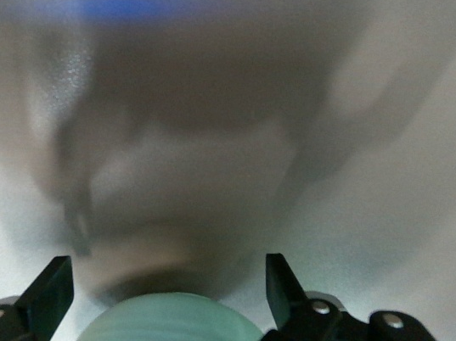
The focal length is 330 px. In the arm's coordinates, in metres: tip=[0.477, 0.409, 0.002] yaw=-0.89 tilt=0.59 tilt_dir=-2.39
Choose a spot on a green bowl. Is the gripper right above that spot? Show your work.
Green bowl: at (166, 323)
Where the gripper would land: (170, 258)
Offset right in the picture: about -0.003 m
Offset up in the picture: about -0.004 m
Picture right, in the arm's axes = (cos(yaw), sin(yaw)) = (cos(-0.89), sin(-0.89)) = (0.629, -0.777)
Picture up, in the arm's axes = (-sin(yaw), cos(yaw)) = (0.777, 0.629)
Move = offset right * picture right + offset up * picture up = -0.003 * (0.629, -0.777) + (-0.004) * (0.777, 0.629) = (-0.005, 0.000) m
Target = tip + move = (0.477, 0.409) + (-0.005, 0.000) = (0.472, 0.409) m
Length of the move = sqrt((-0.005)^2 + 0.000^2) = 0.005 m
Lined up (within 0.02 m)? 0.005 < 0.02, so yes
